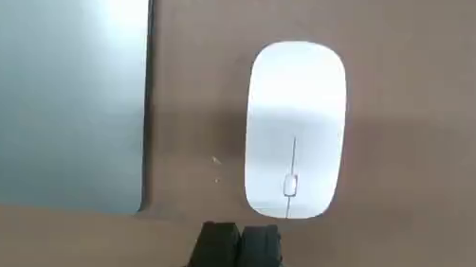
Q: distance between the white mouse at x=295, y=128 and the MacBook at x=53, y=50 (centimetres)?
15.3 centimetres
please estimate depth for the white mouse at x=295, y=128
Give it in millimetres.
221 millimetres, roughly.
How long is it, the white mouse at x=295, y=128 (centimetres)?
About 11.1 centimetres, I think.
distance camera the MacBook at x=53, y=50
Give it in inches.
I'd say 8.6 inches.
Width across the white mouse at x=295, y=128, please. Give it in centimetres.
I'd put it at 5.9 centimetres.
